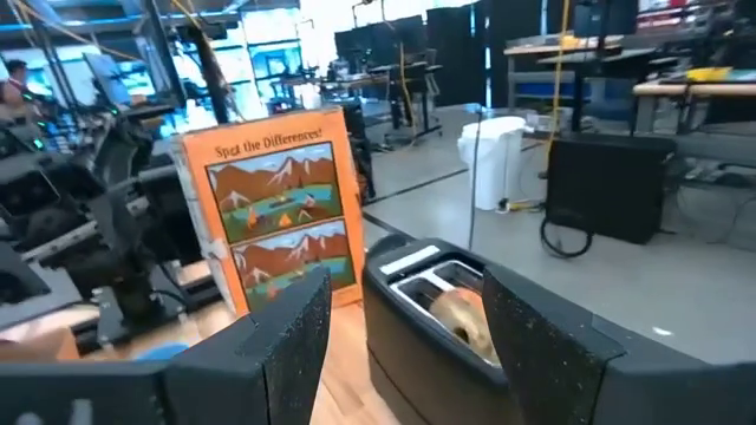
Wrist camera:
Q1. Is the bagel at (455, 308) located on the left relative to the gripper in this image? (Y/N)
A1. N

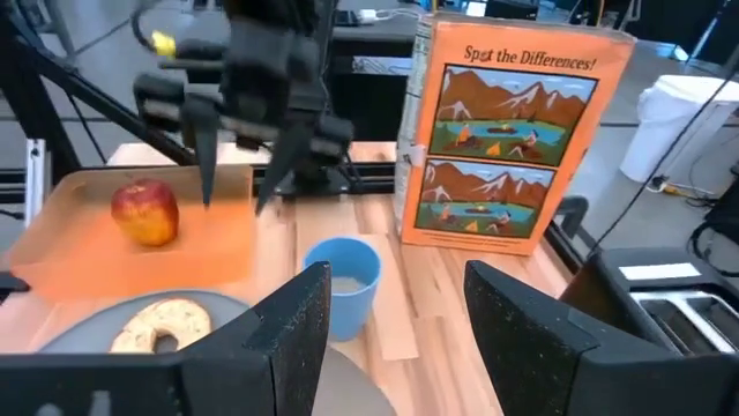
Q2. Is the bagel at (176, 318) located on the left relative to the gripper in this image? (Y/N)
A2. Y

